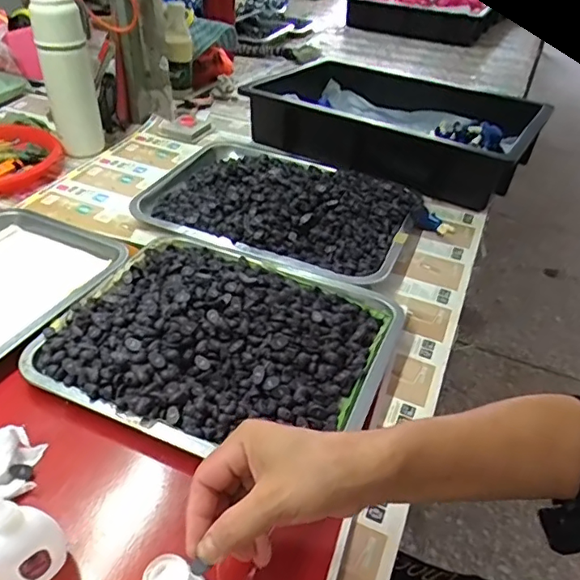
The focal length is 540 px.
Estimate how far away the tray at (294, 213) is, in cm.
74.5
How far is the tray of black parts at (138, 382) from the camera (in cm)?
53.2
